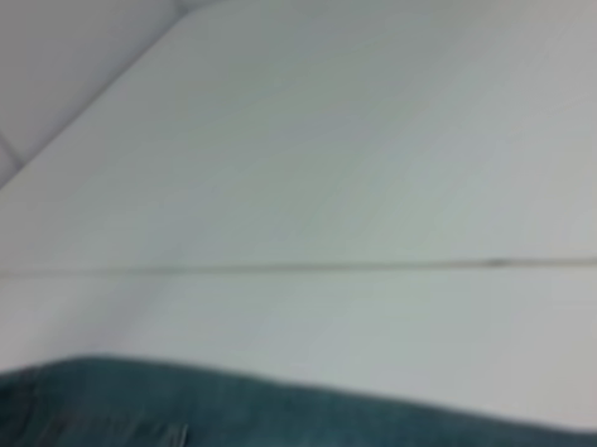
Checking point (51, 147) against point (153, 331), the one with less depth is point (153, 331).
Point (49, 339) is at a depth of 58.5 cm.
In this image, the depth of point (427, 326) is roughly 39.6 cm.
